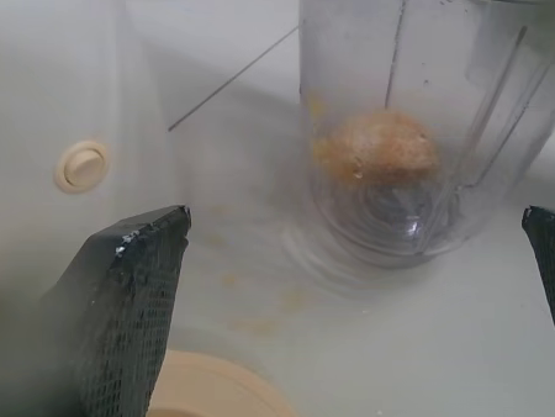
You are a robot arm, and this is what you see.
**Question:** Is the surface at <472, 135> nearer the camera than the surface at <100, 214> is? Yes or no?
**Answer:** Yes

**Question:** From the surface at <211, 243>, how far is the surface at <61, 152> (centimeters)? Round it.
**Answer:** Around 10 centimetres

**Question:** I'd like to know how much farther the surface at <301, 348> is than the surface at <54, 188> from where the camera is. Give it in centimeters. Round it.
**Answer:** Around 3 centimetres

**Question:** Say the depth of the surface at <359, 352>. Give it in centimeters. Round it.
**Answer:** Around 23 centimetres

